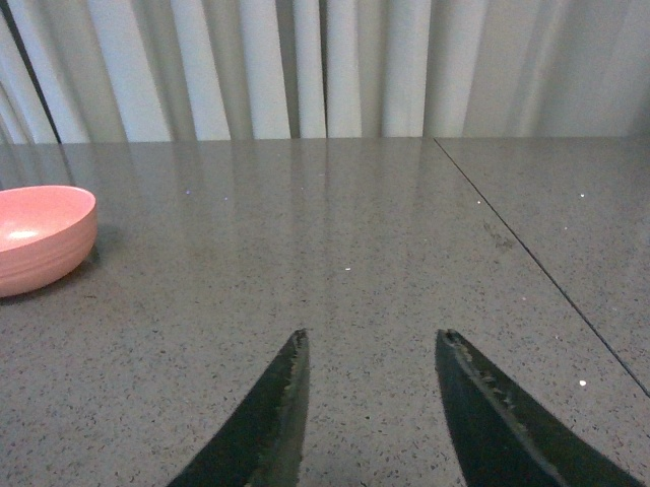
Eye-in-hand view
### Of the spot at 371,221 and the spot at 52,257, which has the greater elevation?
The spot at 52,257.

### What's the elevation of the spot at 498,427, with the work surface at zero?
~13.1 cm.

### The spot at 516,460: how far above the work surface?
~13.1 cm.

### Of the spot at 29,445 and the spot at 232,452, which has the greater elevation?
The spot at 232,452.

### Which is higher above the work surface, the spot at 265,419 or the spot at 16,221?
The spot at 265,419.

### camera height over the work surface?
~19.4 cm.

